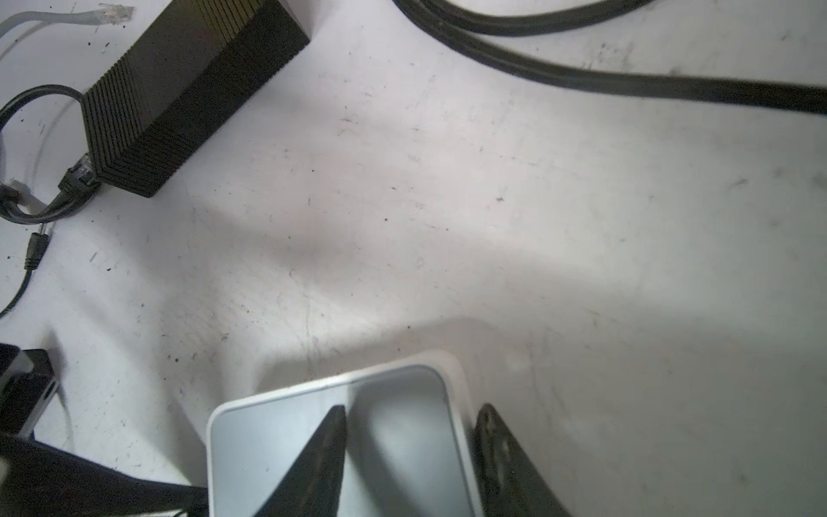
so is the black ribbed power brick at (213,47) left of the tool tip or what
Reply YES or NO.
YES
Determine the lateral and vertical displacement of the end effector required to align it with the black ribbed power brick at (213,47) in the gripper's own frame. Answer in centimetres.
left: 10.0, then up: 10.9
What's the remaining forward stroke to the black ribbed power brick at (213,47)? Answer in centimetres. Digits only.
11.7
